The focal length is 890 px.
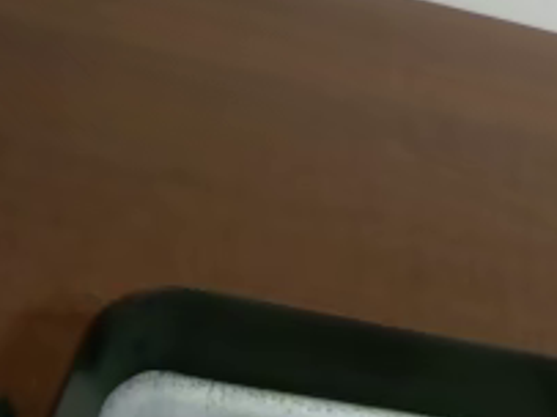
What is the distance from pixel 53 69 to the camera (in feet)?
1.47

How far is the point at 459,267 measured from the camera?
379mm

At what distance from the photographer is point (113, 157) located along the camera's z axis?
0.41 meters

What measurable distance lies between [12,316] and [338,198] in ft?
0.47

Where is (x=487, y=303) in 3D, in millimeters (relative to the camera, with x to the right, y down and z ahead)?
(86, 39, 365)

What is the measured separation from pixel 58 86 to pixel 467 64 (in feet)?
0.76

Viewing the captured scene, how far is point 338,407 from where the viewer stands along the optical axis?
0.30 meters

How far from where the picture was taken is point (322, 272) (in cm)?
36.6

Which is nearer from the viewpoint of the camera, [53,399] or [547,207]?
[53,399]

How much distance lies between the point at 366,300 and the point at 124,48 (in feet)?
0.66

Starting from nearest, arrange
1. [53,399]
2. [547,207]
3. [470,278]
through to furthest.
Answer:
[53,399], [470,278], [547,207]

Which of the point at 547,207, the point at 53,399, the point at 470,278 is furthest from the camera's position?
the point at 547,207

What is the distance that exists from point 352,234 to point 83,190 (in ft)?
0.36

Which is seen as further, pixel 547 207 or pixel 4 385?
pixel 547 207

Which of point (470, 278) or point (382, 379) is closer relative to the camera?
point (382, 379)

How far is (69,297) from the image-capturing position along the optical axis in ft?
1.11

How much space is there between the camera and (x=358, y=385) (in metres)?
0.31

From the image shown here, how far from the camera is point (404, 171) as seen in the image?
1.406 feet

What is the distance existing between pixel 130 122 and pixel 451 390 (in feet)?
0.66

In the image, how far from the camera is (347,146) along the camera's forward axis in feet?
1.44

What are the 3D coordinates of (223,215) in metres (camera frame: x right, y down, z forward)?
(-0.021, 0.002, 0.386)

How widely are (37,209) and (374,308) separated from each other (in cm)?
13.5

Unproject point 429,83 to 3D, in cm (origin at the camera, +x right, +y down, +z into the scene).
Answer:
(8.6, -7.1, 50.1)
